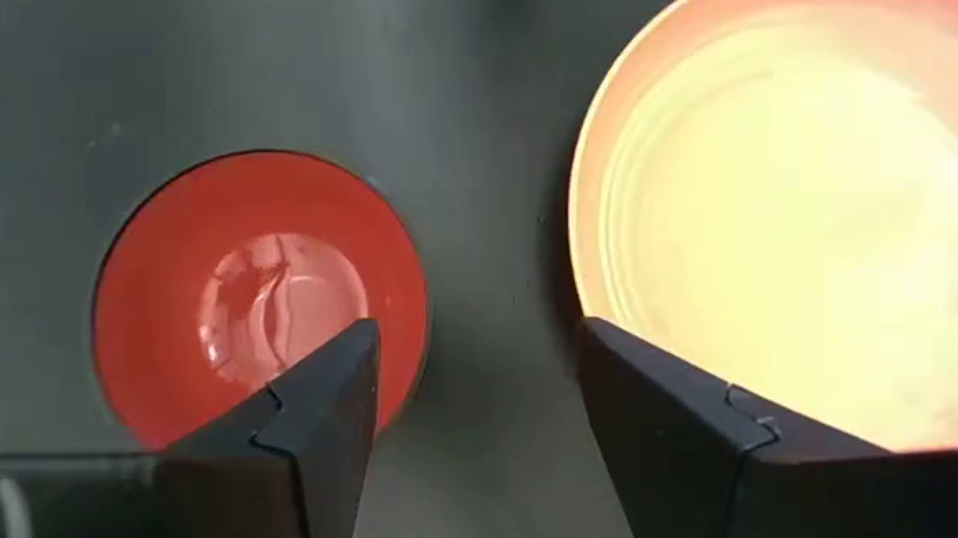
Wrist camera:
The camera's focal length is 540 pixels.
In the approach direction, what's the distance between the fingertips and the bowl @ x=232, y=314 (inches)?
3.6 in.
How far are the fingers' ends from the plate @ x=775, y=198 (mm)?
199 mm.
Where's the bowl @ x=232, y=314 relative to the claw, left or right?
Left.
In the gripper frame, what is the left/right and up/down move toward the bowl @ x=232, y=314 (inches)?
Left: 3.5 in, then down: 1.5 in.
